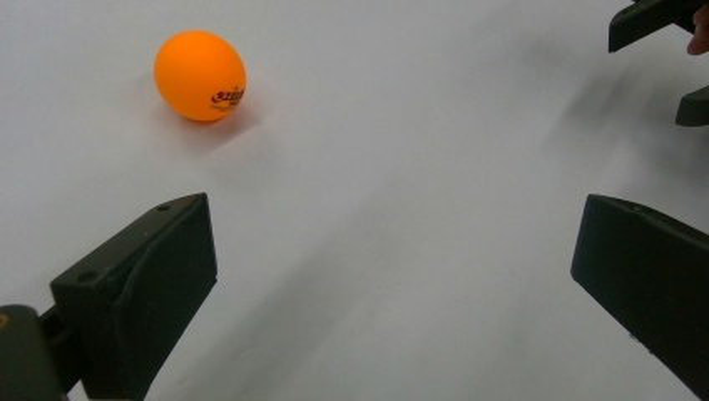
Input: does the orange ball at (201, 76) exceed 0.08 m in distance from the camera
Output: yes
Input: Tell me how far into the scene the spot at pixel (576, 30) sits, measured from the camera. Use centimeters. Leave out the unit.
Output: 31.2
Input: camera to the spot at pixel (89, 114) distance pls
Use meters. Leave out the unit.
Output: 0.171
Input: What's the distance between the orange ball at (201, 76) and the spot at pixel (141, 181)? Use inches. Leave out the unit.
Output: 2.1
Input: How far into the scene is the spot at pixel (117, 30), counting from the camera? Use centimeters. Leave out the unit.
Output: 20.1
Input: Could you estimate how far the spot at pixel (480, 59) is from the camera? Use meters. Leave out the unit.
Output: 0.263
